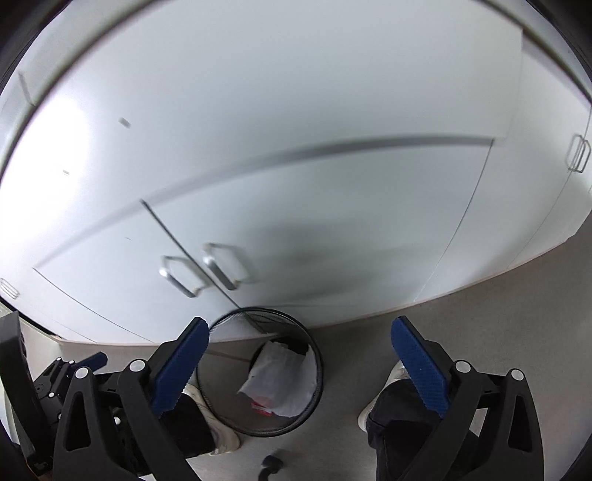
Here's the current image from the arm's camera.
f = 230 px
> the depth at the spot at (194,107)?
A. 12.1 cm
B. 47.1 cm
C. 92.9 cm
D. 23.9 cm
A
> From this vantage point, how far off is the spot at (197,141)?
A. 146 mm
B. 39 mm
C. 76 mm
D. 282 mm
A
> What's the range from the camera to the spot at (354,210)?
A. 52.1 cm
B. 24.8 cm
B
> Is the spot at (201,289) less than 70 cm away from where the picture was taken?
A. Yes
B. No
A
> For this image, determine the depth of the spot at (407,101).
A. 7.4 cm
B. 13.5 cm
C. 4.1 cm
B
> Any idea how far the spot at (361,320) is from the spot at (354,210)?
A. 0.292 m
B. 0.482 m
B
